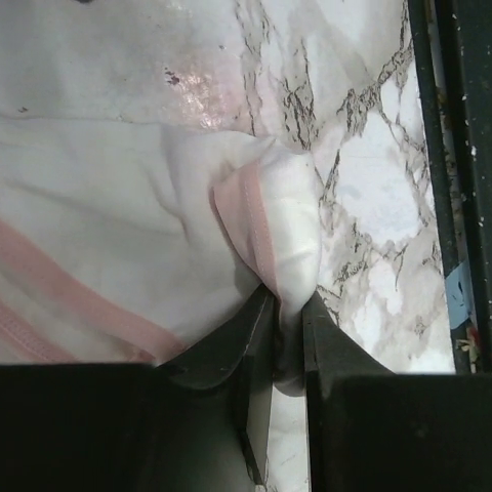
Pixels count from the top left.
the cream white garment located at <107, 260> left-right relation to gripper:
left
